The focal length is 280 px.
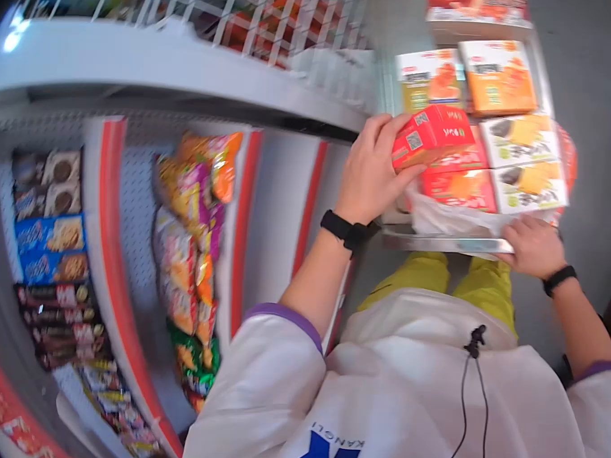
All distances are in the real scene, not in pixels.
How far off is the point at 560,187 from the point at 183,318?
90.4cm

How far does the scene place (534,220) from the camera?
0.33 metres

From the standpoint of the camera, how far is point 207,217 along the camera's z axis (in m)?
0.58

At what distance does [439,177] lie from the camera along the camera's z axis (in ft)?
1.65

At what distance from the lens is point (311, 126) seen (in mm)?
1519

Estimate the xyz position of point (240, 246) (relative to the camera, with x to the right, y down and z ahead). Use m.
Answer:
(-0.162, 0.043, 0.670)

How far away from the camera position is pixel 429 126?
253mm

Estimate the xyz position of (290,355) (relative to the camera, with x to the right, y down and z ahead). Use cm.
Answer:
(-2.1, 13.2, 27.0)

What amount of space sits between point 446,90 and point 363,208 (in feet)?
1.05

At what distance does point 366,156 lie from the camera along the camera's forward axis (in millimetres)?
313

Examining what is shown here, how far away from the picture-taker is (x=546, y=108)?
36.7cm

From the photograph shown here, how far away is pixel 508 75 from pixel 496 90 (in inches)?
1.82

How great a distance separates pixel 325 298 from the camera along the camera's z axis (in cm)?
34.1

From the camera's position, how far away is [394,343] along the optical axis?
0.30 meters

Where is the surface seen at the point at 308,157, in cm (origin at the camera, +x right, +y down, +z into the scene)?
(0.4, -23.4, 89.3)

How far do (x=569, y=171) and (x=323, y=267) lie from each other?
1.655ft

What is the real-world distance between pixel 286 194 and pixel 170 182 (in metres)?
0.45
